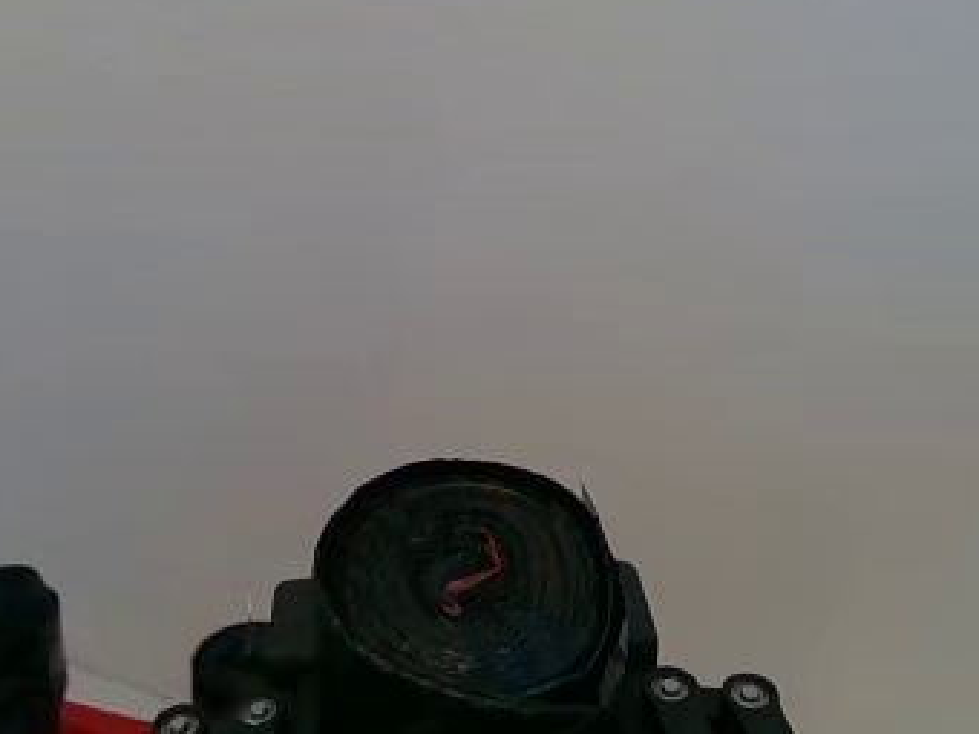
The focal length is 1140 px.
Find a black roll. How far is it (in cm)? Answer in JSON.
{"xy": [465, 574], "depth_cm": 14.5}
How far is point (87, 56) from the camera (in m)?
0.481
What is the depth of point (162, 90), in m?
0.473
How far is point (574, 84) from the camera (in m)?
0.407
